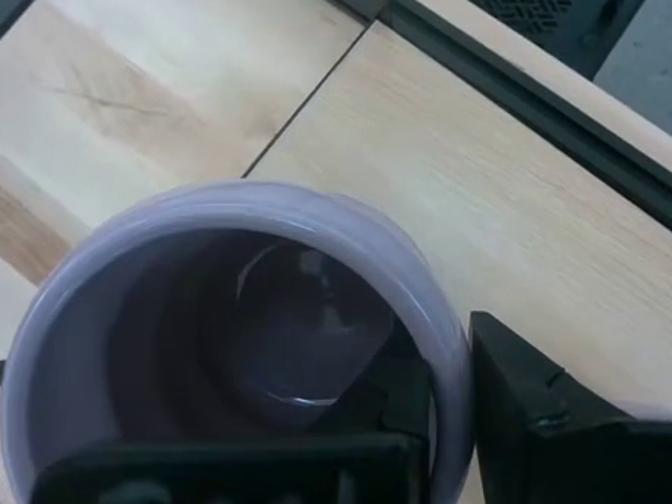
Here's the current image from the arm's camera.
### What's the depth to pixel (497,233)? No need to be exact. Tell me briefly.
Looks like 8 inches.

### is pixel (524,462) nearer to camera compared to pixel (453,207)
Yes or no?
yes

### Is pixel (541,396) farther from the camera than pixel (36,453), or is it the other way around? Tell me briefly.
That would be pixel (36,453).

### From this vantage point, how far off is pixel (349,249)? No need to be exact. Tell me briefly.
Somewhere near 3 inches.

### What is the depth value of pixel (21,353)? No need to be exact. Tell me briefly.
Maybe 4 inches.

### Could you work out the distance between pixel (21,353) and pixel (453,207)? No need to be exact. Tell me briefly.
roughly 7 inches

